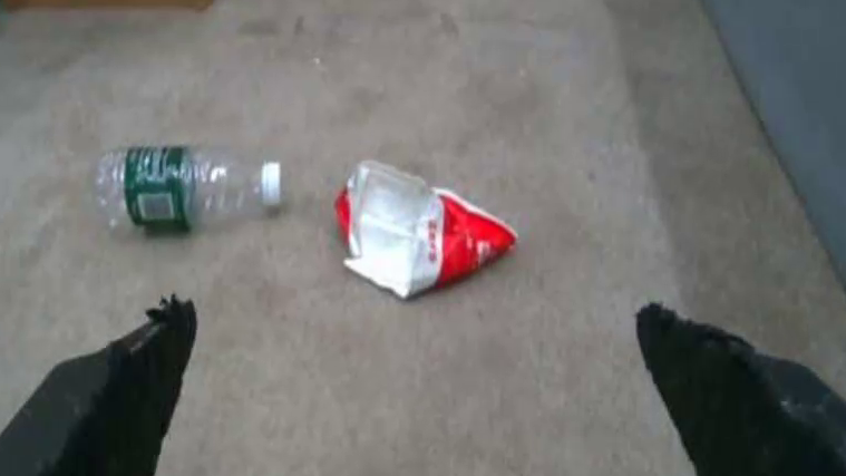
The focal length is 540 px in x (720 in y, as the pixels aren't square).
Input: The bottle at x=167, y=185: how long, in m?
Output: approx. 0.176 metres
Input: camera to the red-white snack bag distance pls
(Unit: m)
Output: approx. 0.458 metres
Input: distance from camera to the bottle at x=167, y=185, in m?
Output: approx. 0.511 metres
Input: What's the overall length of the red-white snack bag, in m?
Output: approx. 0.137 metres
